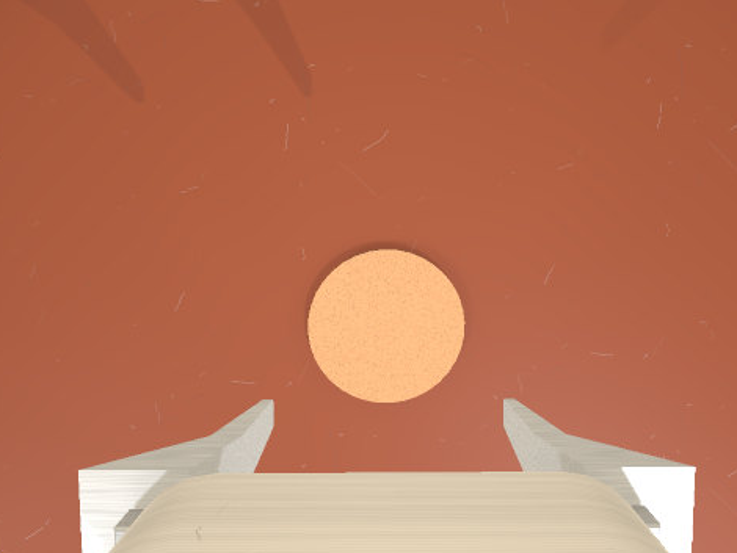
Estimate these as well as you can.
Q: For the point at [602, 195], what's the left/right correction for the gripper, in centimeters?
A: Right: 13.7 cm
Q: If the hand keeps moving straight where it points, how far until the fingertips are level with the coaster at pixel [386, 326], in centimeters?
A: 10.8 cm
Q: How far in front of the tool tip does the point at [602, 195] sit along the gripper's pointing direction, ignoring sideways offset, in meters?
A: 0.114 m
